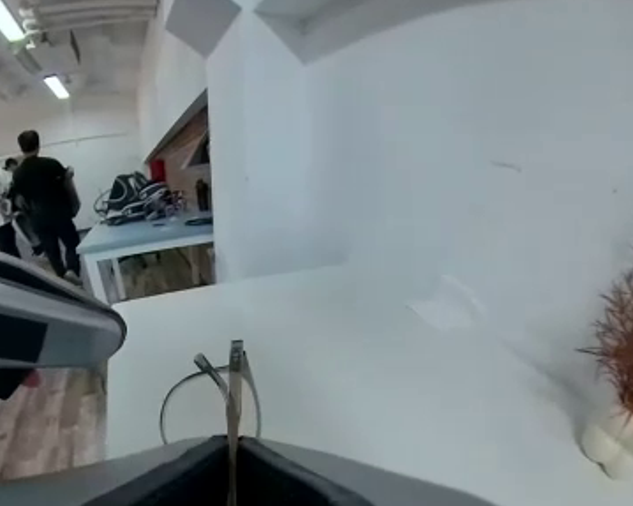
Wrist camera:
The real-world distance between pixel column 126, row 115 and pixel column 55, row 312 is approximately two hundred twenty-seven inches.
Relative to the camera, pixel column 355, row 193 sits at a depth of twenty-seven inches.
The segment joining pixel column 327, row 318 and pixel column 300, row 379 has a length of six inches.
The front-to-back separation from pixel column 156, row 81 back to pixel column 126, row 115 is seventy inches.
